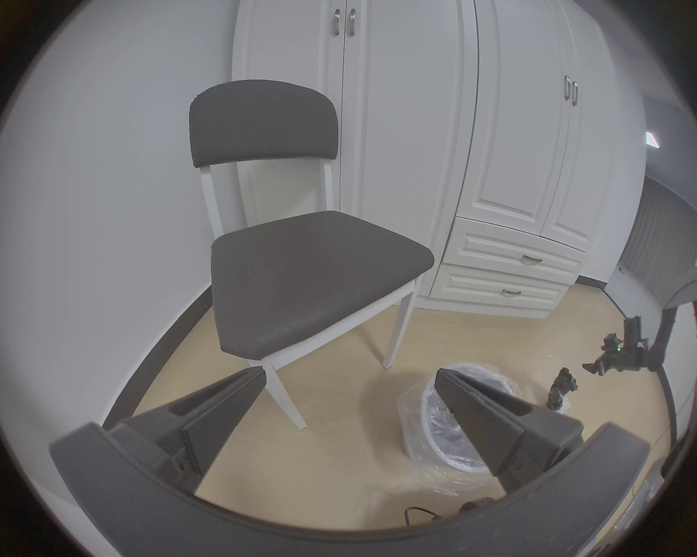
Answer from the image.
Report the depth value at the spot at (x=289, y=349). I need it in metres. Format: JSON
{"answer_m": 0.238}
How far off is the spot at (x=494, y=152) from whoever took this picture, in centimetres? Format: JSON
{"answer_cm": 42.6}
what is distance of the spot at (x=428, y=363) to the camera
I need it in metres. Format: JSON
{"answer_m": 0.612}
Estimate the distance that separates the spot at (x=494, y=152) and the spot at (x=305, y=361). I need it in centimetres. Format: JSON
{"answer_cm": 94.0}
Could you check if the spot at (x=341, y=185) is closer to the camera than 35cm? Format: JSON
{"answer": false}
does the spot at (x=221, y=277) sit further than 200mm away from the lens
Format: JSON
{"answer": true}
